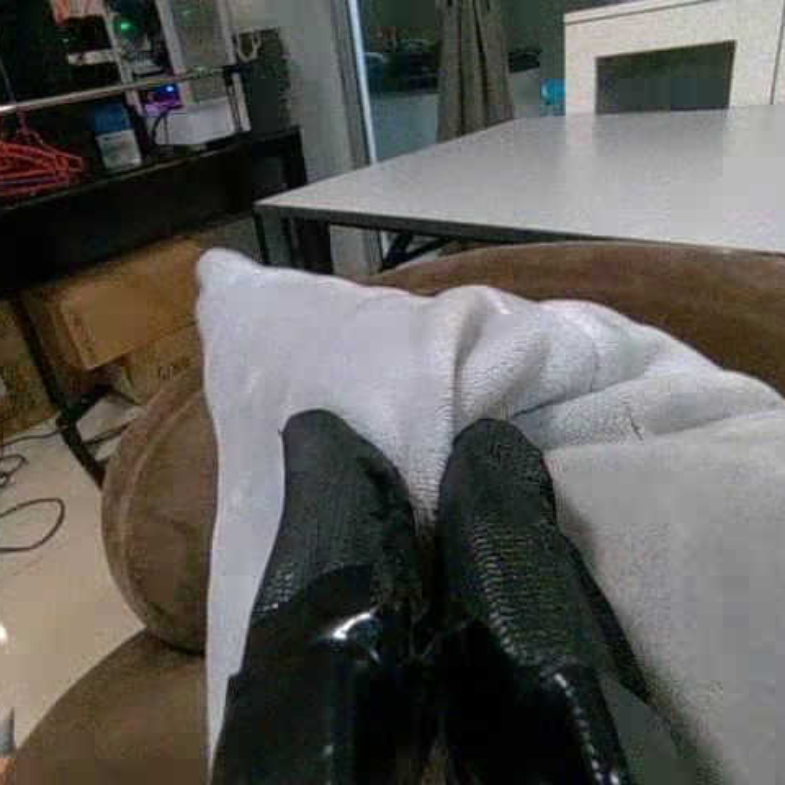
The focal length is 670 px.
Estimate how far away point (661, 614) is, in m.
0.07
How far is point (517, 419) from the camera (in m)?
0.11
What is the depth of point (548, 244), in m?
0.57
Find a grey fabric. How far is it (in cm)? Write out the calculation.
Location: (475, 66)
Opposite edges: (440, 70), (507, 70)
Size in the image = 507 - 440 = 67 px
Physical size ≈ 16.1 cm
Depth = focal length × physical size / size in the image = 670 × 16.1 / 67 = 161.0 cm
